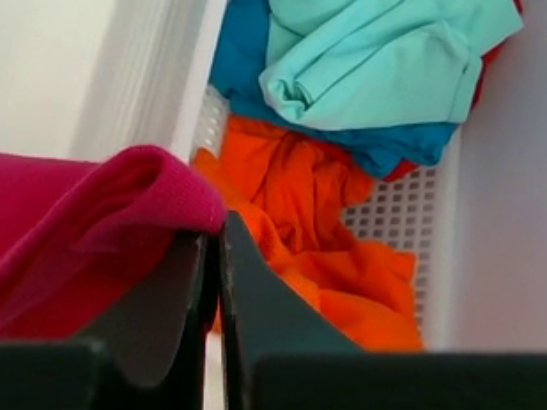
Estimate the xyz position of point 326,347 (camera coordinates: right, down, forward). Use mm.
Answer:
(6, 16, 80)

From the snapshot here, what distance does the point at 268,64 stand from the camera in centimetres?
52.9

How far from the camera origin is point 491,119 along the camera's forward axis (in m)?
0.59

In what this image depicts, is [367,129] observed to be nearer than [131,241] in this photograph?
No

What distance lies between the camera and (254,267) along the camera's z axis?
4.36 inches

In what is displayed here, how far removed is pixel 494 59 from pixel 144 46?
0.31m

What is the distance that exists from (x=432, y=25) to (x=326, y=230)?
18.6 centimetres

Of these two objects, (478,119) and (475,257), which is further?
(478,119)

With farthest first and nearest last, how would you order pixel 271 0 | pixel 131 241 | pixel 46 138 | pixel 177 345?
pixel 271 0 > pixel 46 138 > pixel 131 241 > pixel 177 345

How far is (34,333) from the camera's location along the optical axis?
149mm

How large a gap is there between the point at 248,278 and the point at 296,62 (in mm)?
407

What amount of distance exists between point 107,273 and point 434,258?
44.3 centimetres

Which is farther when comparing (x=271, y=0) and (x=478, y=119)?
(x=478, y=119)

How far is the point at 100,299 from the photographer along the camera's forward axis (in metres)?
0.15

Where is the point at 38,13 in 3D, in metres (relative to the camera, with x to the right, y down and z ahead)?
(-0.165, -0.134, 0.466)

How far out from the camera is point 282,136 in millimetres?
567

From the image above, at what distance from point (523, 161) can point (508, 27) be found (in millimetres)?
106

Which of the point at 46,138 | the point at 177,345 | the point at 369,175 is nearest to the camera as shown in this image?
the point at 177,345

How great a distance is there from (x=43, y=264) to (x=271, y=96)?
0.36m

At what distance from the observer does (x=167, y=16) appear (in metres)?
0.54

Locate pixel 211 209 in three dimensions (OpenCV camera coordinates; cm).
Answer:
(-1.2, 0.1, 13.4)

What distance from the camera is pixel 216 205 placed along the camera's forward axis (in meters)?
0.14

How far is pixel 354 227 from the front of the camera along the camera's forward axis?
60.8 cm
